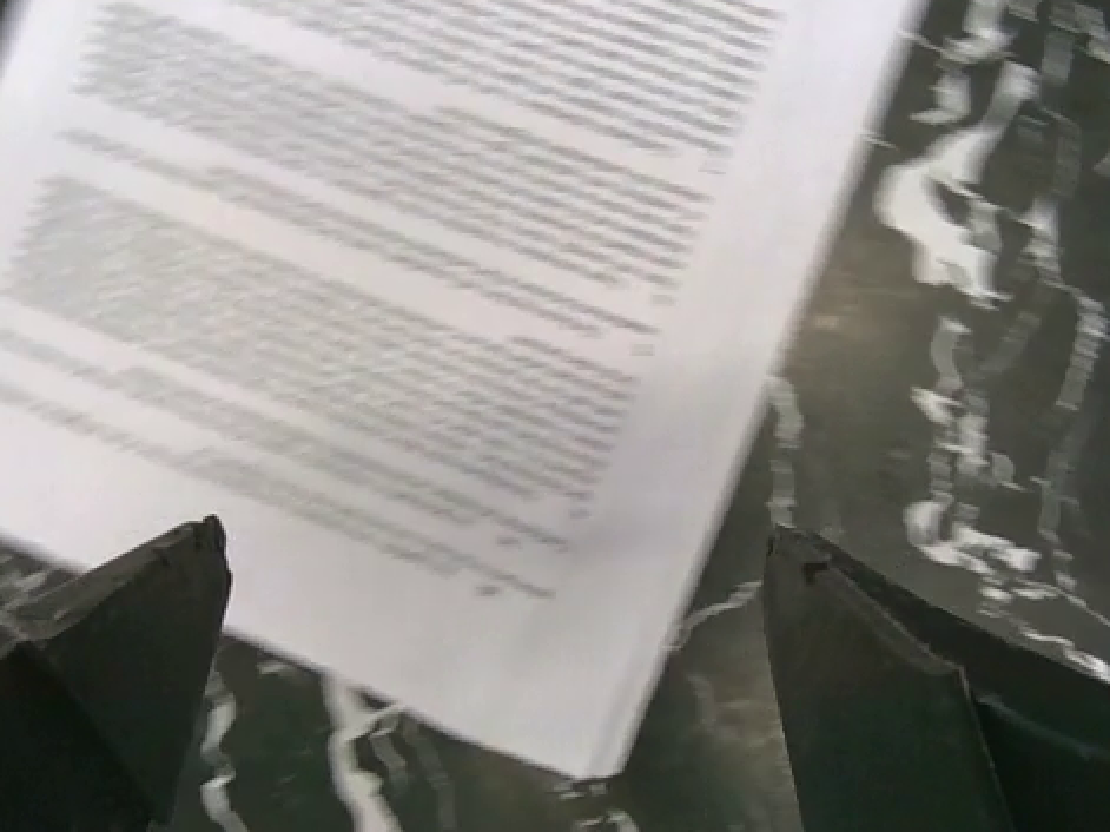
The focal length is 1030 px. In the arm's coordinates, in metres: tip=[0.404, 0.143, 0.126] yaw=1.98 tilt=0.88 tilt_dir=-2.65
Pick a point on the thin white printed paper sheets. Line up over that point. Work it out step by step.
Thin white printed paper sheets: at (411, 206)
Spot straight below the gripper: (549, 498)
Error right in the picture ≈ -0.034 m
Error up in the picture ≈ 0.074 m
Picture right, in the arm's axes = (cos(yaw), sin(yaw)) = (cos(1.98), sin(1.98)) = (-0.398, 0.917)
Picture up, in the arm's axes = (-sin(yaw), cos(yaw)) = (-0.917, -0.398)
Move = error right × picture right + error up × picture up = -0.034 × (-0.398, 0.917) + 0.074 × (-0.917, -0.398) = (-0.054, -0.061) m
New position = tip + move = (0.404, 0.143) + (-0.054, -0.061) = (0.350, 0.082) m
Distance to move = √((-0.054)² + (-0.061)²) = 0.081 m
Lined up before moving (within 0.02 m)? 0.081 ≥ 0.02, so no
